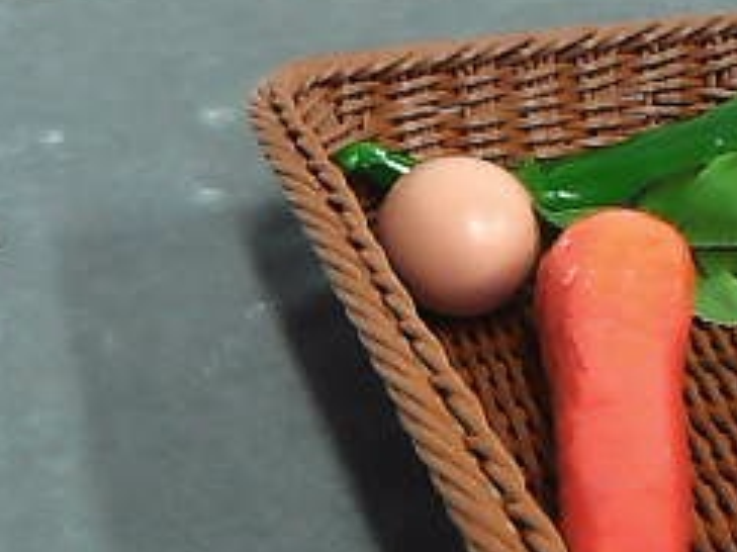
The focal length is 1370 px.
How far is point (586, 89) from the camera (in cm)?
43.9
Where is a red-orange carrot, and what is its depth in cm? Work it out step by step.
Location: (617, 274)
Endpoints: (556, 436), (686, 436)
Span in the image = 686 - 556 = 130 px
Real span ≈ 2.8 cm
Depth = focal length × real span / span in the image = 1370 × 2.8 / 130 = 29.5 cm
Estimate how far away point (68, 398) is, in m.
0.389
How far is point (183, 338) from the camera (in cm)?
41.4
